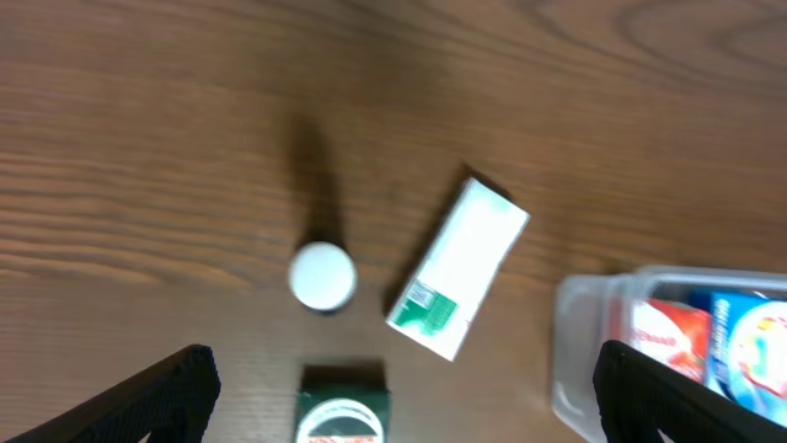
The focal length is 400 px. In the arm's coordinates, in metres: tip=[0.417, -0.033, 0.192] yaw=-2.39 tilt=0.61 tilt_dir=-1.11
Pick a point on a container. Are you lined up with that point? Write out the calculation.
Container: at (597, 299)
Where the gripper would land if it went straight down: (341, 302)
Gap right in the image ≈ 0.163 m
Gap up in the image ≈ 0.005 m
Image right, in the arm's axes = (cos(yaw), sin(yaw)) = (cos(-2.39), sin(-2.39)) = (-0.731, -0.683)
Image up, in the arm's axes = (-sin(yaw), cos(yaw)) = (0.683, -0.731)
Move = gap right · image right + gap up · image up = 0.163 · (-0.731, -0.683) + 0.005 · (0.683, -0.731) = (-0.116, -0.115) m
Goal = tip + move = (0.417, -0.033) + (-0.116, -0.115) = (0.301, -0.148) m
Length of the move = √((-0.116)² + (-0.115)²) = 0.163 m
Lined up (within 0.02 m)? 0.163 ≥ 0.02, so no
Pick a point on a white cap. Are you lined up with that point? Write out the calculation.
White cap: at (324, 277)
Where the gripper would land if it went straight down: (341, 302)
Gap right in the image ≈ -0.015 m
Gap up in the image ≈ 0.019 m
Image right, in the arm's axes = (cos(yaw), sin(yaw)) = (cos(-2.39), sin(-2.39)) = (-0.731, -0.683)
Image up, in the arm's axes = (-sin(yaw), cos(yaw)) = (0.683, -0.731)
Move = gap right · image right + gap up · image up = -0.015 · (-0.731, -0.683) + 0.019 · (0.683, -0.731) = (0.024, -0.004) m
Goal = tip + move = (0.417, -0.033) + (0.024, -0.004) = (0.441, -0.037) m
Length of the move = √(0.024² + (-0.004)²) = 0.024 m
Lined up (within 0.02 m)? 0.024 ≥ 0.02, so no
